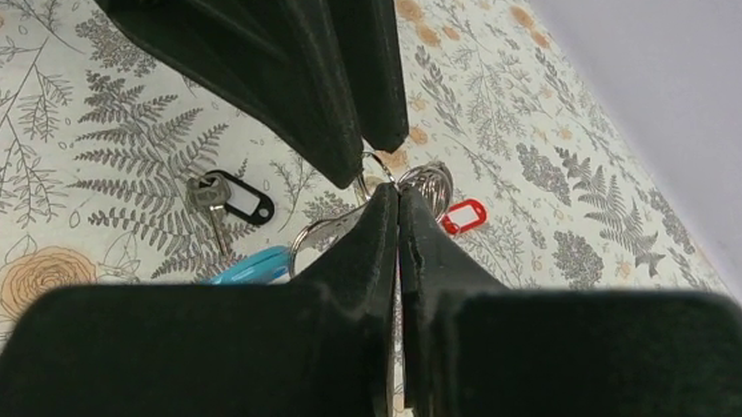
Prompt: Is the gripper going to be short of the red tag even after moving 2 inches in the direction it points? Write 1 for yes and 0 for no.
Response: 1

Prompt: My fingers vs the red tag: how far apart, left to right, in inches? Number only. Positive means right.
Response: 1.9

